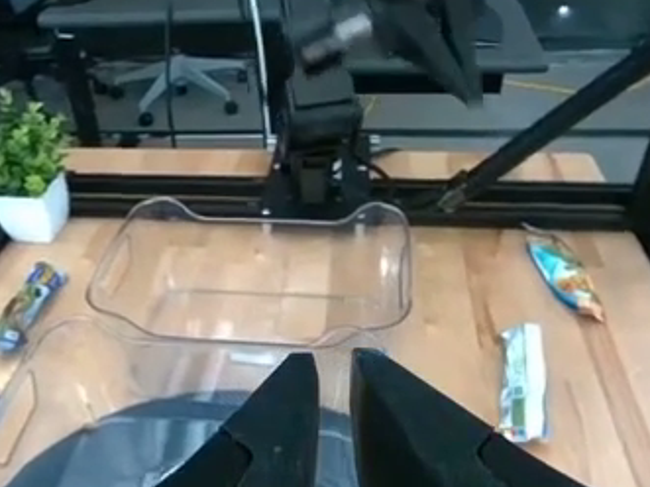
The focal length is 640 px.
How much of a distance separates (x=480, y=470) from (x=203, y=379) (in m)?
0.495

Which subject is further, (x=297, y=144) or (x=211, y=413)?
(x=297, y=144)

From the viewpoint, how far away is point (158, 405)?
53.2 centimetres

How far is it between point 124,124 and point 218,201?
2.658 metres

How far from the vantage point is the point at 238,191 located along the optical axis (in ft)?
2.638

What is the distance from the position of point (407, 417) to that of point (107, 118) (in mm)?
3485

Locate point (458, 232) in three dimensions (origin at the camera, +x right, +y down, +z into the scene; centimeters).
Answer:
(15.0, -1.1, 75.4)

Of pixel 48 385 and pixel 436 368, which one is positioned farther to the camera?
pixel 436 368

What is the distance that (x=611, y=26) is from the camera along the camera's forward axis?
152.17 inches

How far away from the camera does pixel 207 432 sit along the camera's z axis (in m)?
0.509

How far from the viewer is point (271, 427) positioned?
0.250 ft

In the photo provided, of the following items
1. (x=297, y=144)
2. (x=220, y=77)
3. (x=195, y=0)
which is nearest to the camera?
(x=297, y=144)

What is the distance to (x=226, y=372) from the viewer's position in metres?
0.526

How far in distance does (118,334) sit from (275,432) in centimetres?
46.3

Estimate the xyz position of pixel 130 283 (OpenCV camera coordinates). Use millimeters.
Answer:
(-208, 43, 660)

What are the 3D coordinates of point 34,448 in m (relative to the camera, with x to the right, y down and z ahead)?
(-0.239, 0.169, 0.492)

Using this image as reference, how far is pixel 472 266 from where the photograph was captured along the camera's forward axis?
0.702 meters

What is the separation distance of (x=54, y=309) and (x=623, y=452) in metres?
0.535

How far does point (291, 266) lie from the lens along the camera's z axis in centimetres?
69.5

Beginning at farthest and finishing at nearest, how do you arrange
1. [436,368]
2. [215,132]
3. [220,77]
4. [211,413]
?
[220,77] → [215,132] → [436,368] → [211,413]

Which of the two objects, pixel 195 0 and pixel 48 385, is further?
pixel 195 0

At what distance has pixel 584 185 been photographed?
79.8 centimetres

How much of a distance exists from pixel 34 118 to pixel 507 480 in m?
0.715
